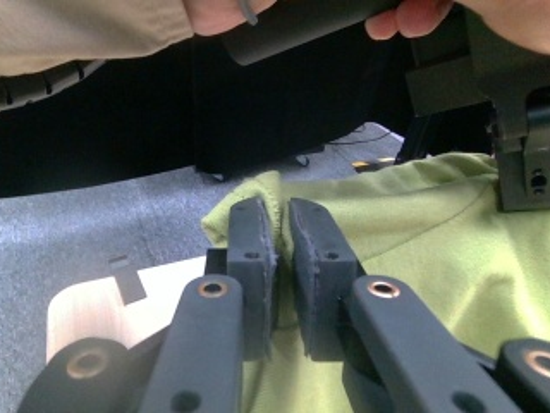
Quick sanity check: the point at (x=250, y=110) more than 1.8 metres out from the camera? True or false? False.
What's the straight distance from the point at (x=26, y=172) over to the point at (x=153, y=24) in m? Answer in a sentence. My estimate is 1.282 metres.
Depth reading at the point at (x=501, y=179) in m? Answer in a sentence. It's 0.137 metres away.
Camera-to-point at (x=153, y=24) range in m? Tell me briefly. Roughly 0.104 metres from the viewpoint.
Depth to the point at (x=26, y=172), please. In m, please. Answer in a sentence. Its depth is about 1.131 metres.
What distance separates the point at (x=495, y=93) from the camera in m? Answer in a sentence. I'd say 0.110 metres.
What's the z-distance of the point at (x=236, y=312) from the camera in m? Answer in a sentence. I'd say 0.062 metres.
